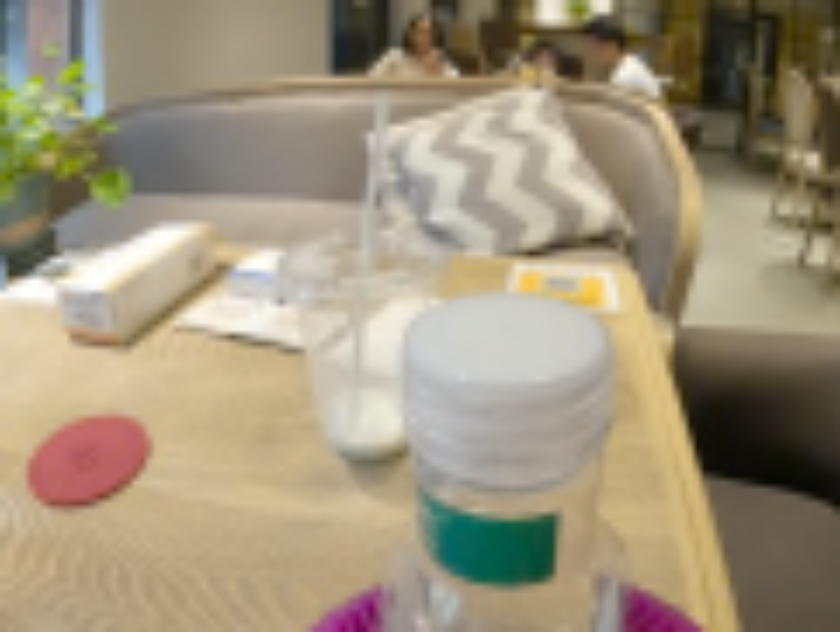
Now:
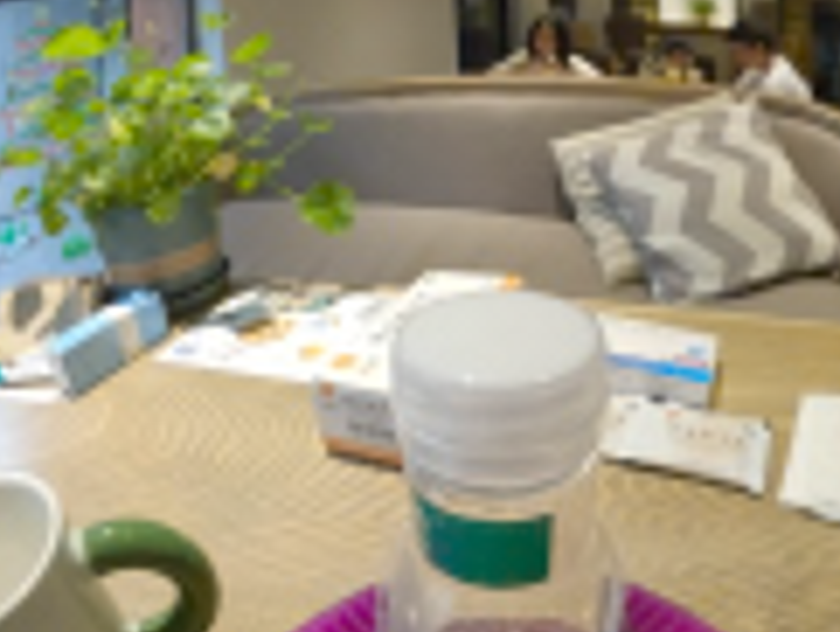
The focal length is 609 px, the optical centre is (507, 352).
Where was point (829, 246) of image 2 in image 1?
[604, 216]
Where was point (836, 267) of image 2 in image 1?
[613, 234]
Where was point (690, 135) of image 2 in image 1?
[482, 122]
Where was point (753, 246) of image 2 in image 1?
[525, 218]
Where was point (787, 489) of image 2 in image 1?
[334, 351]
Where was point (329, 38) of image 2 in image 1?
[201, 44]
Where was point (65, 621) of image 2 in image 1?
out of view
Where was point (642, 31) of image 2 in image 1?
[516, 32]
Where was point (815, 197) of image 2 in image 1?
[598, 174]
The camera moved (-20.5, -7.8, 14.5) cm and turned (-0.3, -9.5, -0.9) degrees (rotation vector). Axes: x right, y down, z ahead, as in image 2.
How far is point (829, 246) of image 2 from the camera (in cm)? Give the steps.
Match in image 1: (604, 216)
Lens distortion: too large to triangulate
Estimated depth: about 101.4 cm
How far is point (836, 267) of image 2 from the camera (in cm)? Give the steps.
Match in image 1: (613, 234)
Lens distortion: too large to triangulate
Estimated depth: about 103.0 cm
